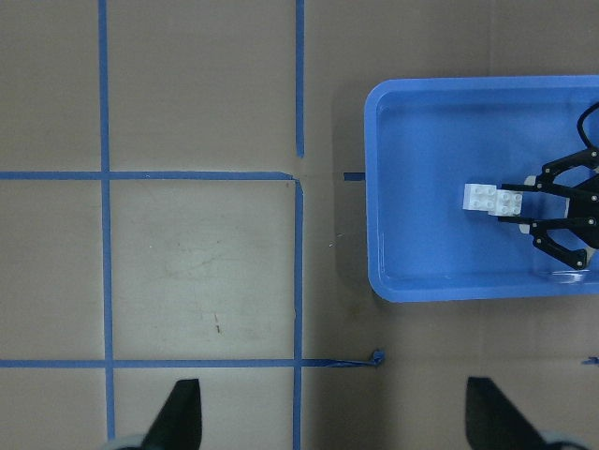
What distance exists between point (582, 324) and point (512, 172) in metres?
0.22

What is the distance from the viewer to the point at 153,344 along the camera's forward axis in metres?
0.55

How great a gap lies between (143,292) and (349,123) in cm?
33.5

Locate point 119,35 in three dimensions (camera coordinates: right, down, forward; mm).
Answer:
(-225, -231, 528)

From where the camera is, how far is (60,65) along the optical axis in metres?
0.53

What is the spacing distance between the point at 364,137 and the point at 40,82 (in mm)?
402

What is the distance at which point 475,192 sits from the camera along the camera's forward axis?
20.81 inches

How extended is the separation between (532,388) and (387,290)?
245mm

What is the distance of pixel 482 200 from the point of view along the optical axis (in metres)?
0.53

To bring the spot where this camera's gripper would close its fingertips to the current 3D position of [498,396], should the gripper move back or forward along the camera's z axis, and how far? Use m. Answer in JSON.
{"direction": "back", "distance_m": 0.031}

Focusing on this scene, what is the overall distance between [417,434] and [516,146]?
1.289 ft

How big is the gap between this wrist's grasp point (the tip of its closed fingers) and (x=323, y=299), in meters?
0.40

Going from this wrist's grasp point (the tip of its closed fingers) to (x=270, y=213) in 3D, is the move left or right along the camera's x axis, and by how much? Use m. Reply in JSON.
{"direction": "left", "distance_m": 0.053}

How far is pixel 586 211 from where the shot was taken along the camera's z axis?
0.45m

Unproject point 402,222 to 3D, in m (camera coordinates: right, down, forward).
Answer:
(0.126, -0.002, 0.549)

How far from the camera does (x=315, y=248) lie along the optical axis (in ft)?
1.80

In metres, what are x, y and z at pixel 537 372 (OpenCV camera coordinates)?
(0.307, 0.195, 0.567)

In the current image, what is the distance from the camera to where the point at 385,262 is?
55.2 centimetres

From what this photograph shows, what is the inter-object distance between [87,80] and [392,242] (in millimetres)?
429

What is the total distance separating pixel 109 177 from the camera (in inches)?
21.22

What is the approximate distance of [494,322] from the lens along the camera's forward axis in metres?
0.56

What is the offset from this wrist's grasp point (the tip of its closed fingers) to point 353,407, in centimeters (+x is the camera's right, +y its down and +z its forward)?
(5.3, 18.0, 40.3)
